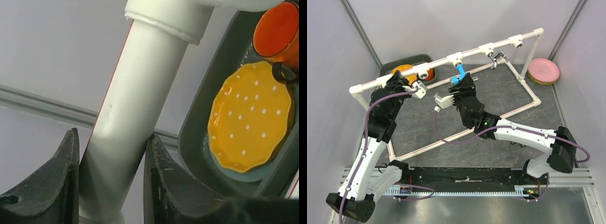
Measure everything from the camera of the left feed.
What's the camera's distance to the orange cup located at [295, 33]?
around 45.6 centimetres

Distance, the orange cup located at [295, 33] to the spot at pixel [253, 160]?
around 20.6 centimetres

What distance is the yellow dotted plate located at [251, 114] from the camera at?
around 56.8 centimetres

What's the 3D distance the yellow dotted plate located at [251, 114] to the white pipe located at [140, 75]?
around 47.7 centimetres

Let me know whether the white pipe located at [140, 75] is farther from the camera than 9.4 centimetres.
yep

Camera-to-spot at pixel [253, 184] range?
around 53.8 centimetres

